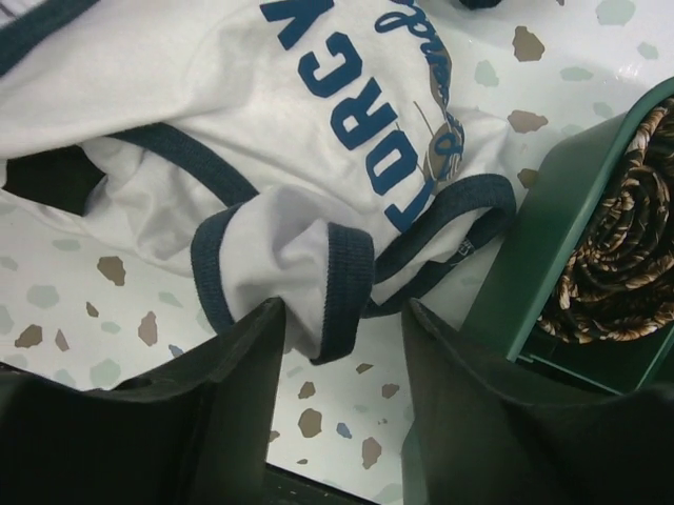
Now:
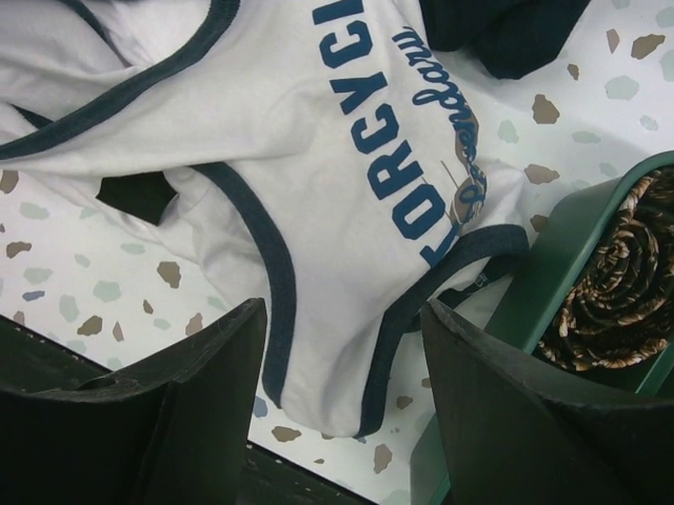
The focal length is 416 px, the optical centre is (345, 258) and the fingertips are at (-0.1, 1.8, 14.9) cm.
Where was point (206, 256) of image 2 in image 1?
[149, 243]
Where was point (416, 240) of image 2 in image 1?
[383, 197]
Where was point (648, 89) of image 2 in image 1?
[645, 11]
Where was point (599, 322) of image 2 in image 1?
[605, 288]
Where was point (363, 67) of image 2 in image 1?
out of view
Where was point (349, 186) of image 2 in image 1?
[309, 138]
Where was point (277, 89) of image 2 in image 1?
[200, 28]
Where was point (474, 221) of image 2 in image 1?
[451, 177]
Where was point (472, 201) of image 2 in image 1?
[448, 153]
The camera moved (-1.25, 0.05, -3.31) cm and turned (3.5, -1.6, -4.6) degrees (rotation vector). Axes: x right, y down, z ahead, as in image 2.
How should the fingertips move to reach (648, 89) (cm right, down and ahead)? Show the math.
In image 1: (645, 11)
Lens distortion: small
Corrected for the turn = (645, 11) rotated by (-3.5, 1.6, 4.6) degrees = (671, 64)
Shift in y = 64 − 89 = -25 px
Pixels from centre = 64 − 258 = -194 px
Depth = (focal length × move down − pixels from centre × move ahead) ÷ shift = (416 × 0.05 − (-194) × (-3.31)) ÷ (-25) = (20.8 − 642.14) ÷ (-25) = -621.34 ÷ (-25) = 24.9 cm
Right of the camera ≈ 18.5 cm
Down from the camera ≈ -10.3 cm
From the fingertips = (right, down, depth) − fingertips = (18.5, -10.3, 24.9) − (-0.1, 1.8, 14.9) = (18.6, -12.1, 10.0) cm
Between the fingers? no
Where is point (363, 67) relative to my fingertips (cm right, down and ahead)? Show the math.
In image 1: out of view, so can't triangulate
Estimated depth ≈ 20.5 cm
Right of the camera = (x − centre x) × depth ÷ focal length = (363 − 345) × 20.5 ÷ 416 = 0.9 cm
Down from the camera = (y − centre y) × depth ÷ focal length = (67 − 258) × 20.5 ÷ 416 = -9.4 cm
From the fingertips = (right, down, depth) − fingertips = (0.9, -9.4, 20.5) − (-0.1, 1.8, 14.9) = (1.0, -11.2, 5.6) cm
Between the fingers? no
